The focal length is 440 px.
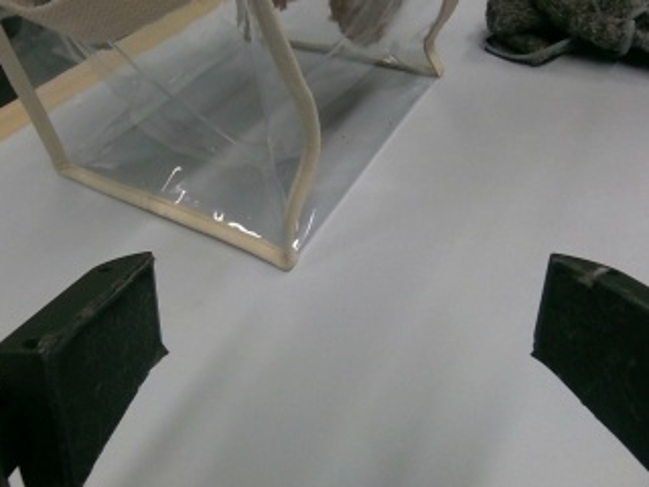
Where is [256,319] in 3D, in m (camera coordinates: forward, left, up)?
(0.239, 0.037, -0.041)

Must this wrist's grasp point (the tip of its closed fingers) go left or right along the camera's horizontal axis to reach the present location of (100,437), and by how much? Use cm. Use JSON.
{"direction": "left", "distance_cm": 4.3}

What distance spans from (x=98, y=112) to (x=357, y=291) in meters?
0.288

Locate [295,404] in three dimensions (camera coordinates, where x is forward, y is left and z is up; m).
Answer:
(0.208, 0.014, -0.077)

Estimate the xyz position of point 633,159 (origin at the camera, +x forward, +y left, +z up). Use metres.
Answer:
(0.312, -0.215, 0.059)

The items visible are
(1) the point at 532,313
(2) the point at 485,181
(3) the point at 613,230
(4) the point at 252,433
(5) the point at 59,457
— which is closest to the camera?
(5) the point at 59,457

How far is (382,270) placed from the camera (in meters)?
0.257

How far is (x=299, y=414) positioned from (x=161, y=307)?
101mm

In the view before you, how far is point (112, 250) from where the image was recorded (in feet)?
0.899

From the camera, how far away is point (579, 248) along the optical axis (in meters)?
0.263

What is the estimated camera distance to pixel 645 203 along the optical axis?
11.20 inches

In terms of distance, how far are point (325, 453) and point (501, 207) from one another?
0.186 m

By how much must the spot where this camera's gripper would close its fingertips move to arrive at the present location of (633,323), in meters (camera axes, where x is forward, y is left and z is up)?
(-0.041, -0.043, -0.006)

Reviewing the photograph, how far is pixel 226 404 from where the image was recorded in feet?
0.685

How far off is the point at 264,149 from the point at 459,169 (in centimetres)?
14.3

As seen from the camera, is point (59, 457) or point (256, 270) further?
point (256, 270)

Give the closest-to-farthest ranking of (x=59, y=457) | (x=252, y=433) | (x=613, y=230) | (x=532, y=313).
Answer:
1. (x=59, y=457)
2. (x=252, y=433)
3. (x=532, y=313)
4. (x=613, y=230)

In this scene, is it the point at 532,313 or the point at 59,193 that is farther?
the point at 59,193

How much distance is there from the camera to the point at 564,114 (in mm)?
348

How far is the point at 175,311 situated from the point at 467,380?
158 millimetres

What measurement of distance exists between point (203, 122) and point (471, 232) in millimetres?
228

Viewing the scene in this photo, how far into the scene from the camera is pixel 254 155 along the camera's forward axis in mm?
329

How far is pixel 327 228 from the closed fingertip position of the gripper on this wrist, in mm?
168

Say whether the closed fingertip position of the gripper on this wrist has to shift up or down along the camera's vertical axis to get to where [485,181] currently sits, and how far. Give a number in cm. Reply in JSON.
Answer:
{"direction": "up", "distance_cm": 4.8}

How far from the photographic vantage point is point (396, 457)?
0.192 m

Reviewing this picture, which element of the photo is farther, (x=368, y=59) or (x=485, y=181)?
(x=368, y=59)

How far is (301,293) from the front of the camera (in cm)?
24.9
